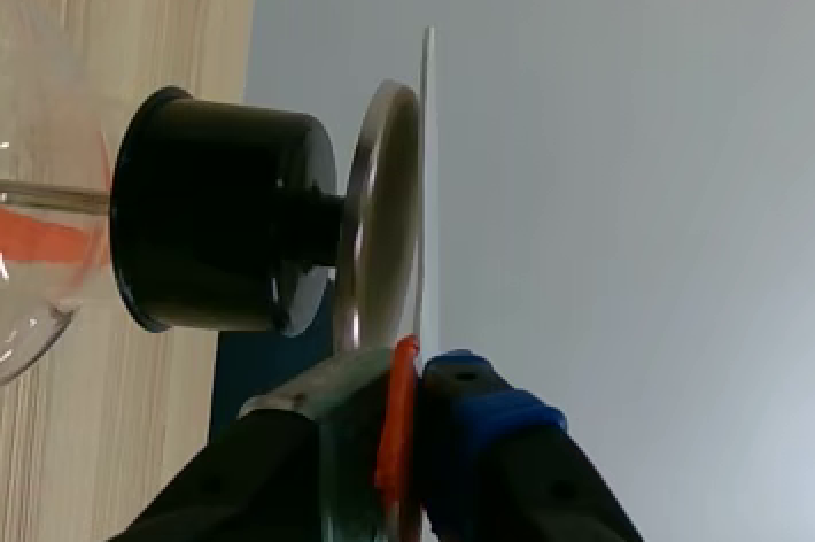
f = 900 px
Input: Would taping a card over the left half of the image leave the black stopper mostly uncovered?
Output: no
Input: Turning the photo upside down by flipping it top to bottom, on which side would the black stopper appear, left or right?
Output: left
